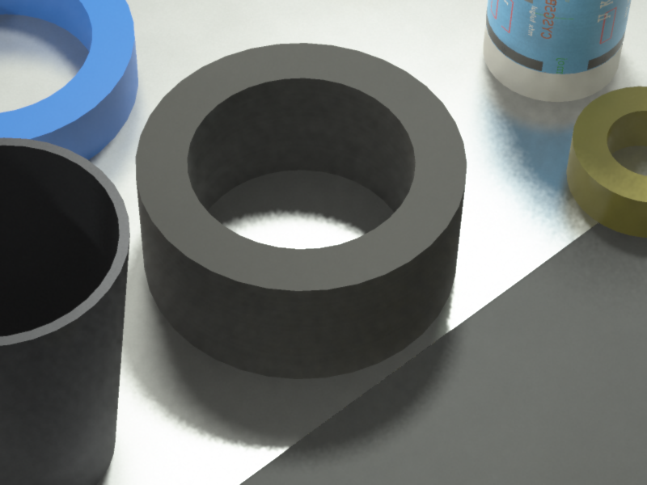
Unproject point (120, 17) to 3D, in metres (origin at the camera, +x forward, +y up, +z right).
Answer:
(0.714, 0.084, -0.076)

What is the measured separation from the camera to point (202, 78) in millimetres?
661

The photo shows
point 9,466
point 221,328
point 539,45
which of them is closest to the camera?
point 9,466

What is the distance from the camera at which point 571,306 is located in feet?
2.171

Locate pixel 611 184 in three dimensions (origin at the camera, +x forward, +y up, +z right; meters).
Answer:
(0.672, 0.020, 0.101)

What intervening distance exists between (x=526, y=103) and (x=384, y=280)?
0.463 ft

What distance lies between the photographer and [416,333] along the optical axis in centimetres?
64.8

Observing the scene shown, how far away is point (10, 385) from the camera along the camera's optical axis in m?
0.536

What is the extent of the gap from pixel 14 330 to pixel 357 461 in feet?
0.389

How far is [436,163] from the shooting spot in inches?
25.11

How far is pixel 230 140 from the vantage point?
2.206 ft

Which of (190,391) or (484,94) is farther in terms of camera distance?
(484,94)

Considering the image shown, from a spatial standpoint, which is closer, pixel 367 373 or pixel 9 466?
pixel 9 466

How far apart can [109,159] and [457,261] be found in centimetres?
13.4

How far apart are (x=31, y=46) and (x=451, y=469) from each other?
24.4 cm

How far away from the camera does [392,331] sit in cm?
63.5

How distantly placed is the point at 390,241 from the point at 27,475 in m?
0.136

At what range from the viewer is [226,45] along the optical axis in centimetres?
73.9

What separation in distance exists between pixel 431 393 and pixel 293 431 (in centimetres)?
4.9

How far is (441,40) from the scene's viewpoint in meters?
0.743

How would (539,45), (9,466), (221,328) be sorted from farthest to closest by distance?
(539,45), (221,328), (9,466)

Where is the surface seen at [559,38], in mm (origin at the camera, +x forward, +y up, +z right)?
(697, 74, 86)

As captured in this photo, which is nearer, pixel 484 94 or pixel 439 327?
pixel 439 327
